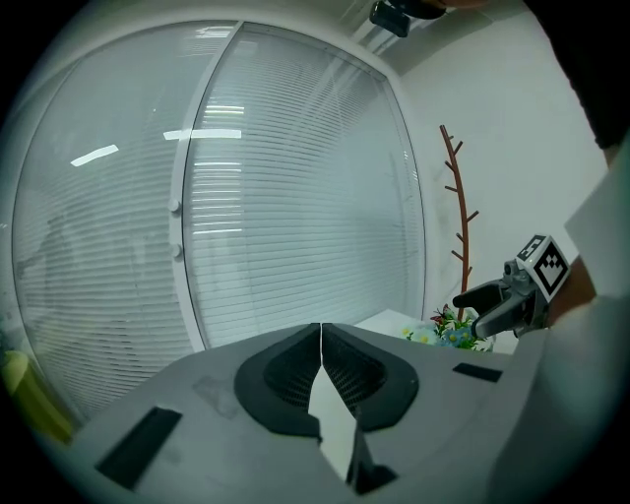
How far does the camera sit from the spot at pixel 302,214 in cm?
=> approximately 40.2cm
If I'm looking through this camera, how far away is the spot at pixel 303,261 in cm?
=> approximately 40.9cm
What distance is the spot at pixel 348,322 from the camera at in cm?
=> approximately 49.8cm
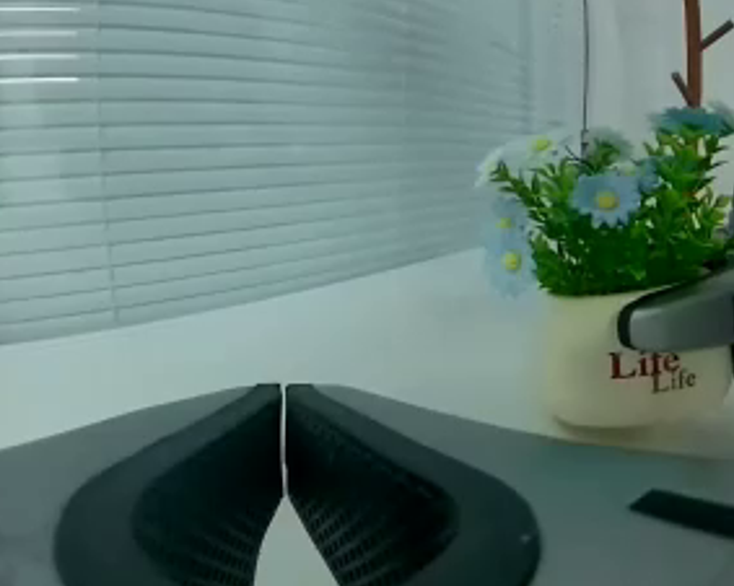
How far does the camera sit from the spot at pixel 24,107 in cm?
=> approximately 19.7cm
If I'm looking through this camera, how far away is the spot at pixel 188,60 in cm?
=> approximately 26.6cm
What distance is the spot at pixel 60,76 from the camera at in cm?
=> approximately 20.6cm
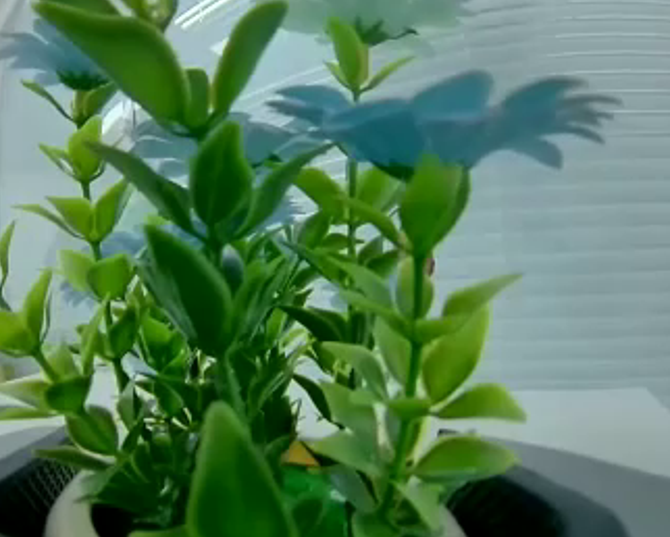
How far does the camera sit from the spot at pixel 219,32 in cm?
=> approximately 37.1cm
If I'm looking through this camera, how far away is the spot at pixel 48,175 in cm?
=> approximately 55.0cm
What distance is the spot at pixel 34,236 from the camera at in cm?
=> approximately 60.2cm
